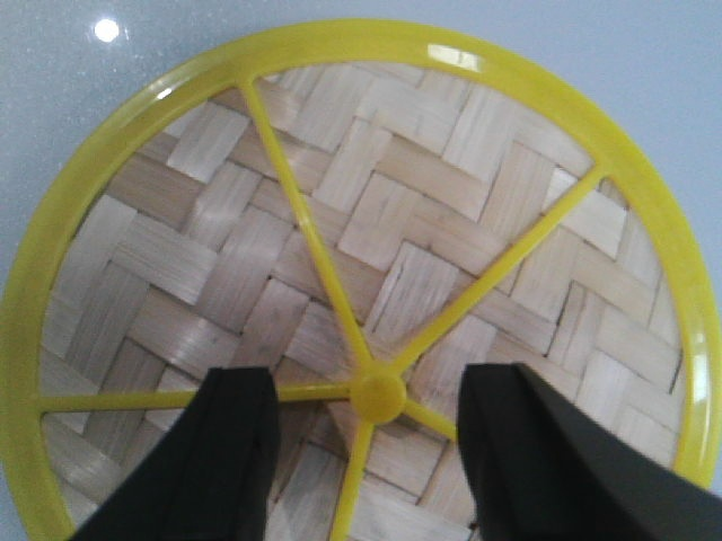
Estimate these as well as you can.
(1) Say the depth of the point at [648, 124]. [inches] Answer in a sentence.
Solution: It's 7.9in away.
(2) Compute the norm of the vector from the point at [140, 136] to the point at [663, 41]. [inches] Tell me briefly.
Solution: Around 7.2in, point to point.
(3) What's the camera's distance to the point at [140, 136] (inches)? Tell me briefly.
Solution: Maybe 6.5in.
(4) Estimate the real-world distance between the point at [648, 124] and the point at [458, 64]. [inches] Tell me briefly.
Solution: Just about 3.1in.
(5) What's the distance from my viewpoint to the point at [458, 64] (inches)? Tell me briefly.
Solution: Close to 6.8in.
(6) In this picture, how far from the camera is the point at [420, 152] (inches)? Tell me briefly.
Solution: Close to 6.4in.
